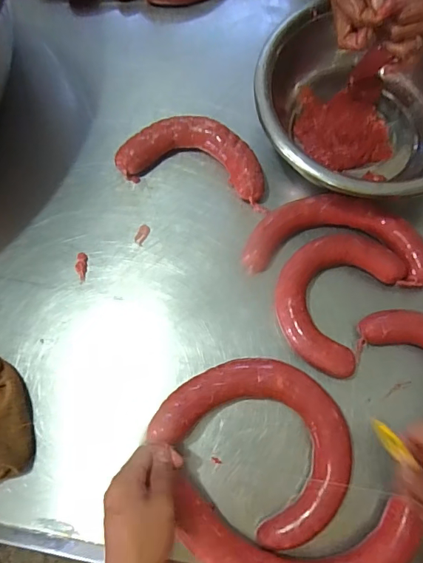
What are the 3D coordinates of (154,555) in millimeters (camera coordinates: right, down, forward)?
(-49, 236, 385)

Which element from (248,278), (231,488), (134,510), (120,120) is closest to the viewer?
(134,510)

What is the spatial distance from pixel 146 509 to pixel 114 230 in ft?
1.16

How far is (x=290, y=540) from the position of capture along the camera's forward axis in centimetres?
47.2

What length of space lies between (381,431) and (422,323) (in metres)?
0.15

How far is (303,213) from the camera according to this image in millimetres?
576

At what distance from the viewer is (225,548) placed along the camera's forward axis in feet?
1.50

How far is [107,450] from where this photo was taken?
1.818 ft

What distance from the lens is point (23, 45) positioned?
0.69m

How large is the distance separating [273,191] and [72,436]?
0.42m

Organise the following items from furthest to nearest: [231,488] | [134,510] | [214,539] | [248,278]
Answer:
[248,278] > [231,488] > [214,539] > [134,510]

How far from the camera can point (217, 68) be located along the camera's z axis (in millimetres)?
679

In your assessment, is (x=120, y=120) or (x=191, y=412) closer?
(x=191, y=412)

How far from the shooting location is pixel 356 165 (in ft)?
2.05

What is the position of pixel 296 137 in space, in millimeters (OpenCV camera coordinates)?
(122, -206, 639)

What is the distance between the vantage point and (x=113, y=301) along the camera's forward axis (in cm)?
59.2

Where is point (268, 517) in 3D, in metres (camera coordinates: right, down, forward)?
(0.063, 0.264, 0.501)

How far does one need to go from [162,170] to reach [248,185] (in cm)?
12.9

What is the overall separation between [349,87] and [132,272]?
408mm

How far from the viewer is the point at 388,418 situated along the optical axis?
53.4 centimetres

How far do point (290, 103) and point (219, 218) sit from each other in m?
0.20

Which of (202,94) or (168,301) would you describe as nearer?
(168,301)
